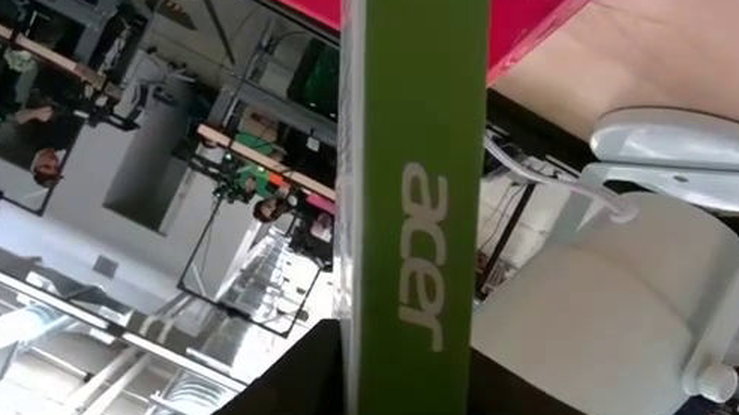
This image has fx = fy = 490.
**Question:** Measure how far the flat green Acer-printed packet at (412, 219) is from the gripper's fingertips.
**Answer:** 53 mm

